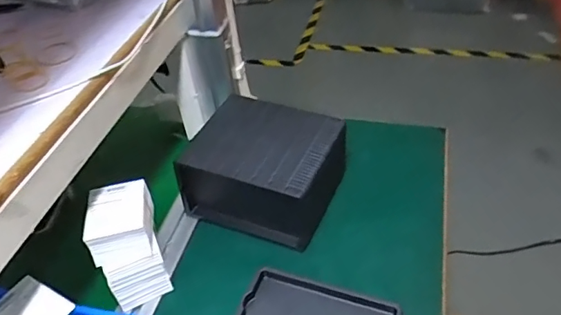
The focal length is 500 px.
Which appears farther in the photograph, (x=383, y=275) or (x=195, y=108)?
(x=195, y=108)

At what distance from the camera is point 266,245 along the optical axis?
1.906 ft

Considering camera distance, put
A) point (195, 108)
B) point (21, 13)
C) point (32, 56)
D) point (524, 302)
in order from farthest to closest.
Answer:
point (524, 302)
point (195, 108)
point (21, 13)
point (32, 56)

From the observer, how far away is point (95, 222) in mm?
477

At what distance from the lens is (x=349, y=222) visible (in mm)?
610

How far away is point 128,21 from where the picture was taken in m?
0.525

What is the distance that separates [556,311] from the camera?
151.2 cm

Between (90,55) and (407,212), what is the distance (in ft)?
1.343

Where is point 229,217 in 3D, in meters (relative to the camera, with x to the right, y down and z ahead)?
(-0.063, 0.074, 0.612)

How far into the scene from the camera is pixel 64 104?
0.426 m

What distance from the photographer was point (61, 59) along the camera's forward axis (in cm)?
48.4

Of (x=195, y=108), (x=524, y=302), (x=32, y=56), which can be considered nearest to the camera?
(x=32, y=56)

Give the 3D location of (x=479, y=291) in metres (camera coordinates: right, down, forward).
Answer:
(0.669, 0.453, 1.680)

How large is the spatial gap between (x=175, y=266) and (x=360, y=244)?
218 mm

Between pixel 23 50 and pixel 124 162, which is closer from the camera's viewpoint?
pixel 23 50

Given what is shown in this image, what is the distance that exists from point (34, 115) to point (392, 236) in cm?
41.1

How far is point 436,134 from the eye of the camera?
2.280ft

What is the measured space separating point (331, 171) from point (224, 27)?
22.4 cm

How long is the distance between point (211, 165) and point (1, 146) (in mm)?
216

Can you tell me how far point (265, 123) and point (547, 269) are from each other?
4.082ft

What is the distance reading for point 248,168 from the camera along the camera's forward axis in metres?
0.548

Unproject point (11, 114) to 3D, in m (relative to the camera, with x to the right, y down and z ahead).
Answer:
(-0.227, -0.036, 0.421)
